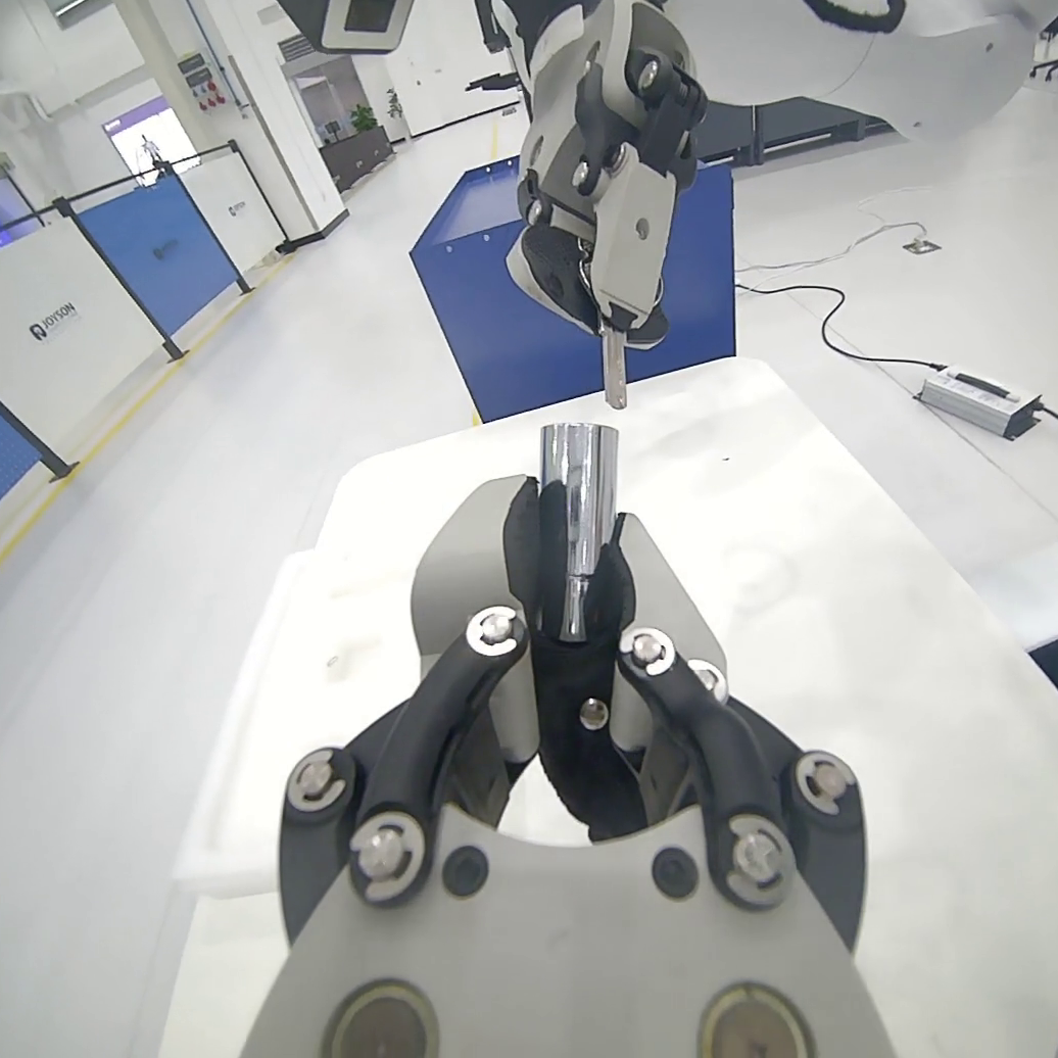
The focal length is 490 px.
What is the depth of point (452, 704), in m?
0.076
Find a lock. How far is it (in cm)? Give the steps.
Pixel: (576, 532)
Edge pixels: (579, 423), (579, 639)
Span in the image = 639 - 423 = 216 px
Physical span ≈ 5.2 cm
Depth = focal length · physical span / span in the image = 490 · 5.2 / 216 = 11.8 cm
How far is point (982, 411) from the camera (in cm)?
123.0
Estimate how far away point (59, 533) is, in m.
2.096
